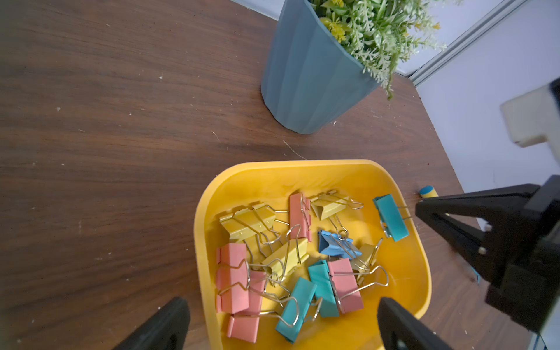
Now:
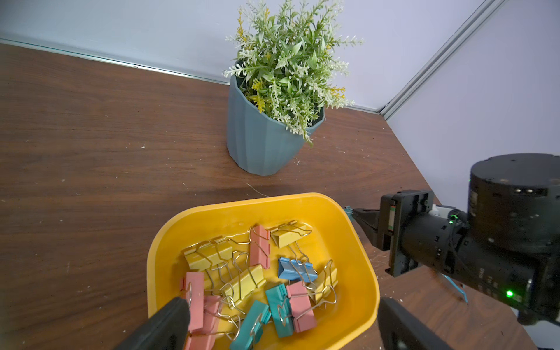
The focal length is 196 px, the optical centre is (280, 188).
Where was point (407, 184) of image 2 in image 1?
[433, 161]
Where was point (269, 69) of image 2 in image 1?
out of view
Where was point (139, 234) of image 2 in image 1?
[165, 191]
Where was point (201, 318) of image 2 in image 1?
[246, 297]
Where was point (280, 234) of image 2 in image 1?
[323, 205]
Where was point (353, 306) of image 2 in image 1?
[399, 287]
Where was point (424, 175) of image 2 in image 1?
[448, 153]
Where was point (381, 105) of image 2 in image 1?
[413, 69]
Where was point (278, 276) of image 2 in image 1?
[319, 251]
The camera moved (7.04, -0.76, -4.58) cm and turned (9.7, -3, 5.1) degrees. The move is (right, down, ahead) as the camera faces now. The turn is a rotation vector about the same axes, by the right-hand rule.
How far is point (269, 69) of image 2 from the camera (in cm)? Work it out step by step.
Same point in image 1: out of view, so can't triangulate
Depth by eye: about 21.7 cm
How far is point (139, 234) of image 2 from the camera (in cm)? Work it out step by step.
Same point in image 1: (165, 191)
Lens distortion: small
Without the rotation = (165, 191) rotated by (-9.7, 3, -5.1) degrees = (178, 234)
Shift in x = 178 - 139 = 39 px
Pixels from centre = 178 - 280 = -102 px
Depth = (focal length * move right - pixels from centre * move ahead) / shift = (196 * 7.04 - (-102) * (-4.58)) / 39 = (1379.84 - 467.16) / 39 = 912.68 / 39 = 23.4 cm
